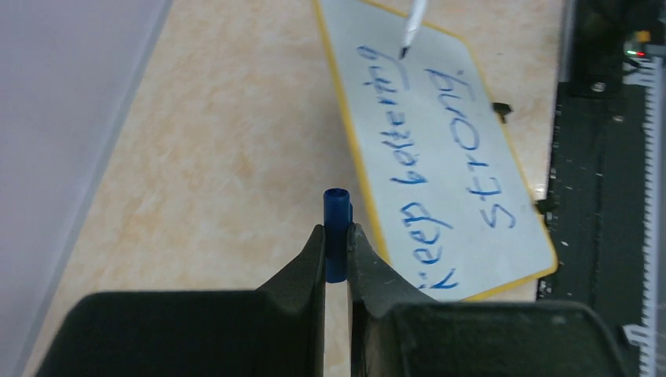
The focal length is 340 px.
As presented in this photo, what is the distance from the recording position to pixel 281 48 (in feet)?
1.965

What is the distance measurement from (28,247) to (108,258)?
0.110 meters

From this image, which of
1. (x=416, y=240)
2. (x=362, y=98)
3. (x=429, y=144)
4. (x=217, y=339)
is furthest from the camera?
(x=429, y=144)

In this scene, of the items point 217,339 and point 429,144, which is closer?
point 217,339

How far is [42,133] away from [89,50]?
15.5 cm

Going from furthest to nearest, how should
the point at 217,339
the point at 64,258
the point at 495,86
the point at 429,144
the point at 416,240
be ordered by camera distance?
1. the point at 64,258
2. the point at 495,86
3. the point at 429,144
4. the point at 416,240
5. the point at 217,339

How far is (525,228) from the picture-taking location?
402 mm

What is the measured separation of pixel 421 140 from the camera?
0.354 metres

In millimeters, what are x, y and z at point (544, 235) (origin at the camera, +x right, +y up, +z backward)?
(258, -58, -421)

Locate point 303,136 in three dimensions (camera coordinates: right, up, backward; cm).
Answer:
(-5.6, 8.5, -54.7)

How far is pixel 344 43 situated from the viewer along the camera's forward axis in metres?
0.345

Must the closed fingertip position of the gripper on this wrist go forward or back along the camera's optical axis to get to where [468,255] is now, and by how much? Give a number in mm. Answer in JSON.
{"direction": "forward", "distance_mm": 177}

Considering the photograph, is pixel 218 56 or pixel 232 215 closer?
pixel 232 215

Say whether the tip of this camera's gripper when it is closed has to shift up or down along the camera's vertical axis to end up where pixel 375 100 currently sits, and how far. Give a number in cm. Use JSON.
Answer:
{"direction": "up", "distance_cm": 10.7}

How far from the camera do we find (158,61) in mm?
635

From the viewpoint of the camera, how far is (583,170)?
0.467m

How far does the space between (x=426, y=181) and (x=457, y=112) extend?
13.3cm

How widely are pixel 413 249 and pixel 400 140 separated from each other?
0.110 metres

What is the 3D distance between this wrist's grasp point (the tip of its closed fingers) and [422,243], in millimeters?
170

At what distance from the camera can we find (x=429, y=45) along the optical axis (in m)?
0.445

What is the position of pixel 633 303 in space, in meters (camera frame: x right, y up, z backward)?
(0.364, -0.141, -0.414)

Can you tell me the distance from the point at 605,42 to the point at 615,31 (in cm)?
2.6

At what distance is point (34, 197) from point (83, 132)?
126mm

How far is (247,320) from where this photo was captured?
0.041 m

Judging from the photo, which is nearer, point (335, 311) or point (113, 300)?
point (113, 300)

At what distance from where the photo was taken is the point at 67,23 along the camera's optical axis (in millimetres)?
512

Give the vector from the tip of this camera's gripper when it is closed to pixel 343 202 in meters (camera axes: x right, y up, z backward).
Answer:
(0.002, 0.014, 0.011)
